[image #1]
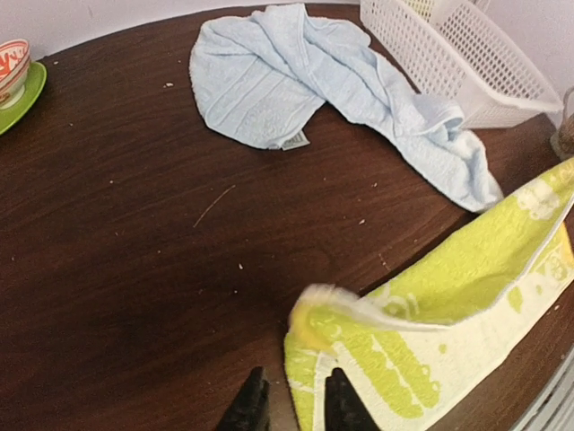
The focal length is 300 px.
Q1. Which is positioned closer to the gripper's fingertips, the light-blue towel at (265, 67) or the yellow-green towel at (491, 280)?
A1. The yellow-green towel

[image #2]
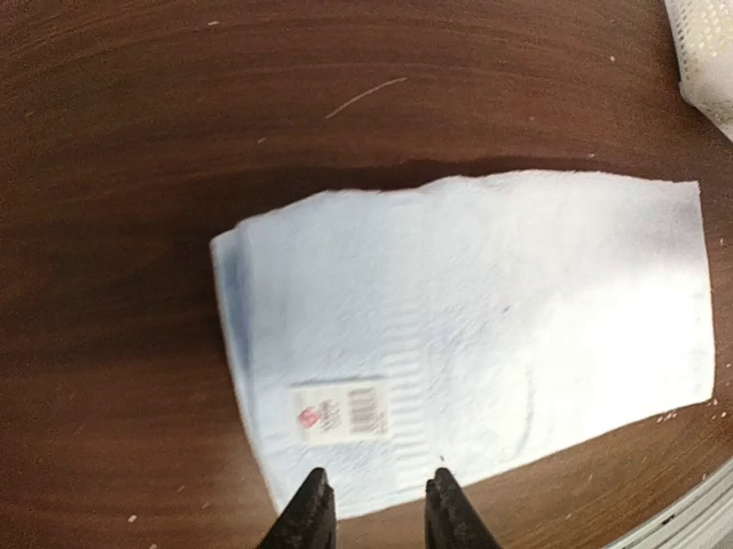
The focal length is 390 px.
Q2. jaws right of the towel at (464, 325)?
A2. No

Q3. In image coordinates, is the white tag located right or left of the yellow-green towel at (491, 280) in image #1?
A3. Left

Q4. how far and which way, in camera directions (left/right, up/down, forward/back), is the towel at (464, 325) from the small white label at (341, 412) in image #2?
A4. Right by 6.5 cm; up by 4.3 cm; forward by 1.5 cm

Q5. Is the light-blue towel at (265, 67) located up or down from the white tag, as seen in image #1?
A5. Up

